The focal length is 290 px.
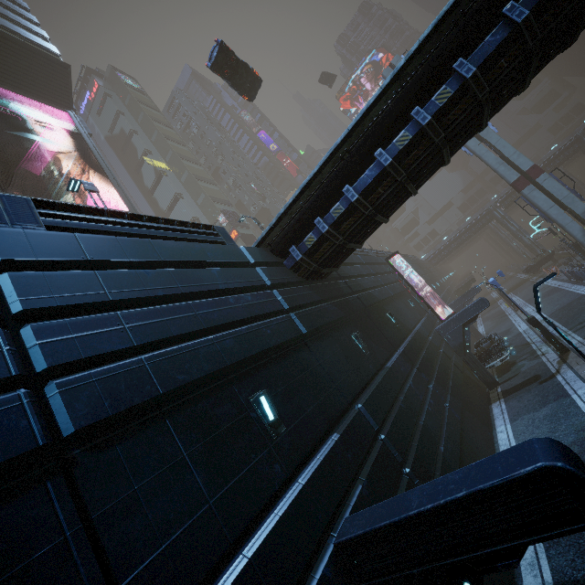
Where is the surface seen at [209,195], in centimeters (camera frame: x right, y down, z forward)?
(-1487, -1749, 5256)

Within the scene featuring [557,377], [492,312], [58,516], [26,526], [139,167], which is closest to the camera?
[26,526]

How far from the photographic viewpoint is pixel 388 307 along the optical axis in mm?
16984

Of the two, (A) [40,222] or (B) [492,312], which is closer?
(A) [40,222]

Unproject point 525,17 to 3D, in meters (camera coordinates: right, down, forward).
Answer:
(5.33, -6.29, 6.70)

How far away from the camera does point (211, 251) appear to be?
26.7 ft

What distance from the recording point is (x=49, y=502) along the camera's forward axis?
10.3 ft

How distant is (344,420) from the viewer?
23.6 ft

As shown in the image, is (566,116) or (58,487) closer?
(58,487)

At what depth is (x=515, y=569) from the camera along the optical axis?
795 centimetres

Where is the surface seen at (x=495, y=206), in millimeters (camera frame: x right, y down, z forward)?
(33223, -14110, 47781)

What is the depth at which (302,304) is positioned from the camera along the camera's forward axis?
962 centimetres

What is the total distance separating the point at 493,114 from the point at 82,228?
1186cm

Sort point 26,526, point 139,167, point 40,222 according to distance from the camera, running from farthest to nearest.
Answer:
point 139,167
point 40,222
point 26,526

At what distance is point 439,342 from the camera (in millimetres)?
18469

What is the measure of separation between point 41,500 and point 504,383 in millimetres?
22340

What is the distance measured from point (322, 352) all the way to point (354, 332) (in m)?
2.97

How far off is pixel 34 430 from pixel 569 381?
19.4 m

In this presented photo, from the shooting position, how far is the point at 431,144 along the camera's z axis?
841 centimetres

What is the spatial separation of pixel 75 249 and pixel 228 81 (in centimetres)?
1919

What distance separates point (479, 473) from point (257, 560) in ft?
10.3

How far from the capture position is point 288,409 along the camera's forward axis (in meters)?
6.38

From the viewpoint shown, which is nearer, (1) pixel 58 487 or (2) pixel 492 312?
(1) pixel 58 487
